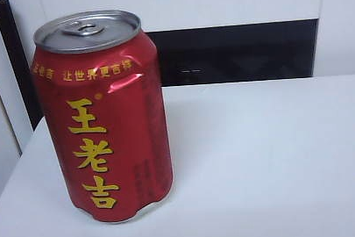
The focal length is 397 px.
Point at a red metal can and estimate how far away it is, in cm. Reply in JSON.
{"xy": [104, 116], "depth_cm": 19.6}
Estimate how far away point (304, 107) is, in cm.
32.8
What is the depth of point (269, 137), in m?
0.30
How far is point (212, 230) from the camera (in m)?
0.23
